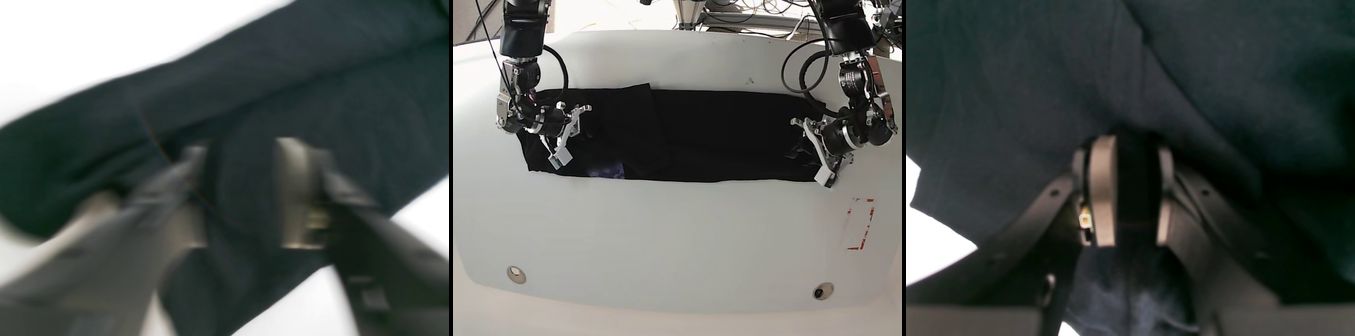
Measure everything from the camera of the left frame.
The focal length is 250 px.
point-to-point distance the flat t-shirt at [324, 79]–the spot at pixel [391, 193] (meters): 0.09
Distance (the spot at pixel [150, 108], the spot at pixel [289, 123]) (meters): 0.08
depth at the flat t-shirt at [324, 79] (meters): 0.16
